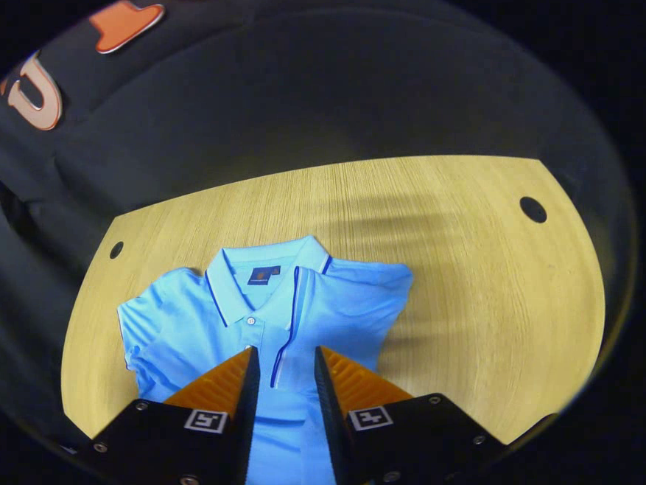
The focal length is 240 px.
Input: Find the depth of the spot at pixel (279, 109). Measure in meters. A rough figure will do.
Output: 0.26 m.
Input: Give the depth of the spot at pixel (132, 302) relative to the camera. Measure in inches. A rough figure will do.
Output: 11 in.
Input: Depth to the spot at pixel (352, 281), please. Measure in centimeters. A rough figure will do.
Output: 25 cm.
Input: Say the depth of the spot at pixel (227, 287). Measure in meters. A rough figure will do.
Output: 0.27 m.
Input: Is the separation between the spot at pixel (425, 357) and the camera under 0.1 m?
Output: Nope.
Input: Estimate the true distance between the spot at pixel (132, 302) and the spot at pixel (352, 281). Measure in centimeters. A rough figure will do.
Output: 34 cm.
